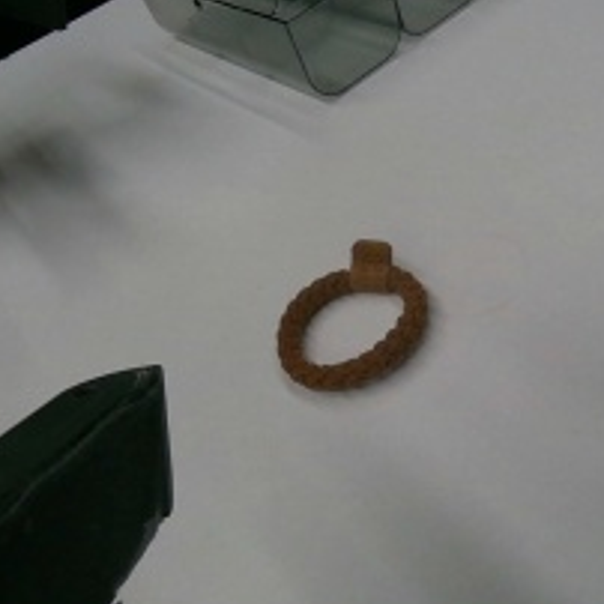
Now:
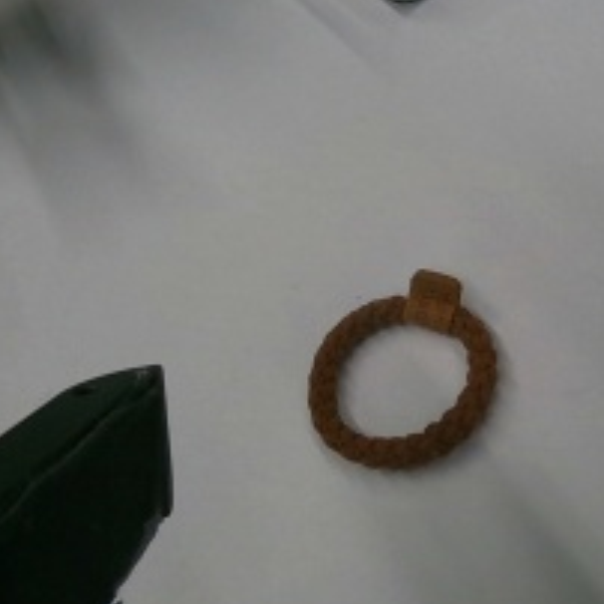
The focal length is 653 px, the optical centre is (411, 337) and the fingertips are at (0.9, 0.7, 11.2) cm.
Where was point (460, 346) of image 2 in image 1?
[397, 298]
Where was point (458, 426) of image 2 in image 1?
[401, 338]
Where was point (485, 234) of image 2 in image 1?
[409, 222]
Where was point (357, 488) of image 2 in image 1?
[320, 411]
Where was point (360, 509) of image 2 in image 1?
[323, 428]
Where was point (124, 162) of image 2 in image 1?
[111, 231]
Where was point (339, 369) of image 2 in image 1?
[301, 329]
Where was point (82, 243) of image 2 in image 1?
[77, 292]
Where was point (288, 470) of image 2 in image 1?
[263, 411]
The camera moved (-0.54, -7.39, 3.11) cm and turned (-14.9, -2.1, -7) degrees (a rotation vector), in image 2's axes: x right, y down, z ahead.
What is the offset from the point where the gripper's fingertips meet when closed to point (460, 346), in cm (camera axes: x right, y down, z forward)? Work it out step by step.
Match in image 1: (397, 298)
Lens distortion: small
With the camera's turn undone = (397, 298) rotated by (14.9, 2.1, 7) degrees = (437, 121)
Parallax in y = 121 - 346 = -225 px
Pixels from centre = 121 - 337 = -216 px
Depth = (focal length * move down - pixels from centre * move ahead) / parallax = (653 * (-7.39) - (-216) * 3.11) / (-225) = (-4825.67 - (-671.76)) / (-225) = -4153.91 / (-225) = 18.5 cm
Right of the camera = (x - centre x) * depth / focal length = (460 - 411) * 18.5 / 653 = 1.4 cm
Down from the camera = (y - centre y) * depth / focal length = (346 - 337) * 18.5 / 653 = 0.3 cm
Offset = (right, down, depth) - fingertips = (1.4, 0.3, 18.5) - (0.9, 0.7, 11.2) = (0.5, -0.4, 7.3) cm
Is that point where the fingertips would close? no
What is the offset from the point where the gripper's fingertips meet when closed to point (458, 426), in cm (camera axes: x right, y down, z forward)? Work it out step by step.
Match in image 1: (401, 338)
Lens distortion: small
With the camera's turn undone = (401, 338) rotated by (14.9, 2.1, 7) degrees = (436, 165)
Parallax in y = 165 - 426 = -261 px
Pixels from centre = 165 - 337 = -172 px
Depth = (focal length * move down - pixels from centre * move ahead) / parallax = (653 * (-7.39) - (-172) * 3.11) / (-261) = (-4825.67 - (-534.92)) / (-261) = -4290.75 / (-261) = 16.4 cm
Right of the camera = (x - centre x) * depth / focal length = (458 - 411) * 16.4 / 653 = 1.2 cm
Down from the camera = (y - centre y) * depth / focal length = (426 - 337) * 16.4 / 653 = 2.2 cm
Offset = (right, down, depth) - fingertips = (1.2, 2.2, 16.4) - (0.9, 0.7, 11.2) = (0.3, 1.5, 5.2) cm
Is that point where the fingertips would close? no
